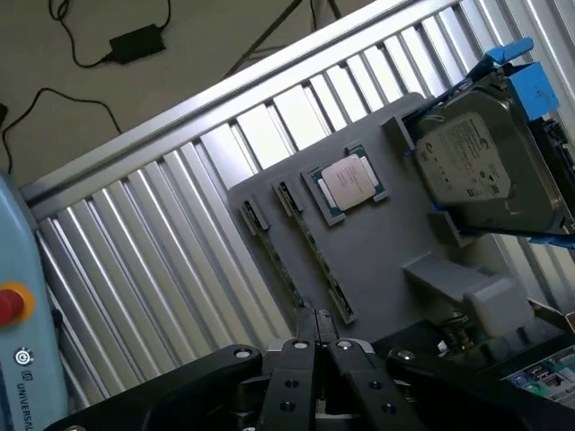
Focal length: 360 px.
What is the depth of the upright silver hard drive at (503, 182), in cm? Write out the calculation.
Physical span ~ 10.2 cm
Edge pixels: (457, 90), (530, 233)
Span in pixels = sqrt((530 - 457)**2 + (233 - 90)**2) = 161 px
Distance = focal length * physical span / span in pixels = 360 * 10.2 / 161 = 22.8 cm
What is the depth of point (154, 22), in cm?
119.6
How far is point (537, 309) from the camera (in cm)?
24.9
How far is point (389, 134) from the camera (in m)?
0.326
